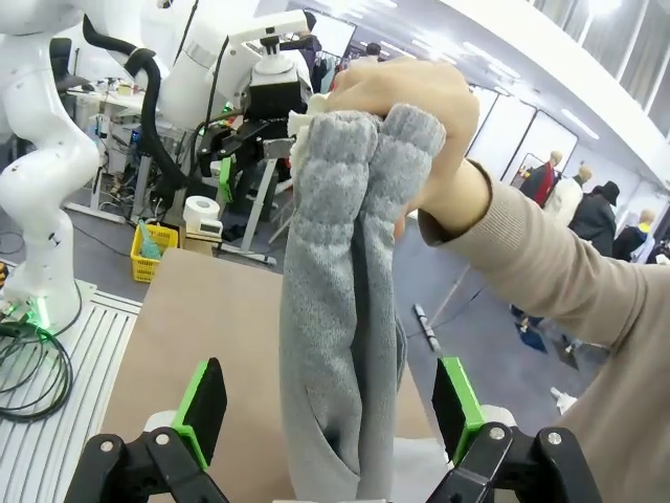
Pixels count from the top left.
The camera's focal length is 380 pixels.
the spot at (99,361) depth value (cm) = 67.6
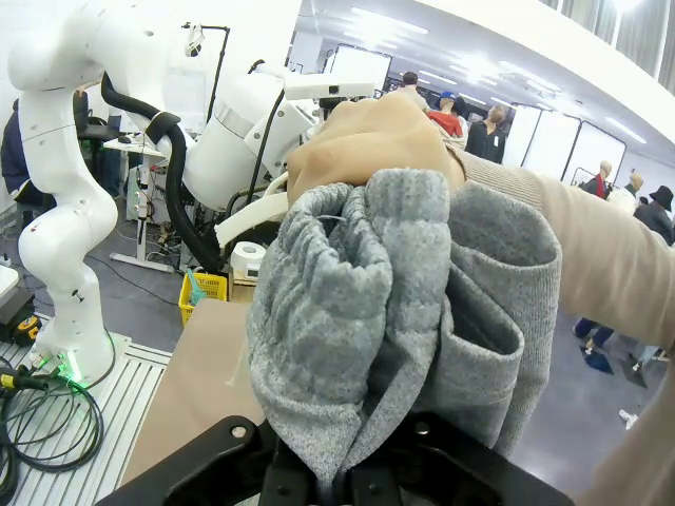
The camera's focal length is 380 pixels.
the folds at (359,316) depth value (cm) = 8.5
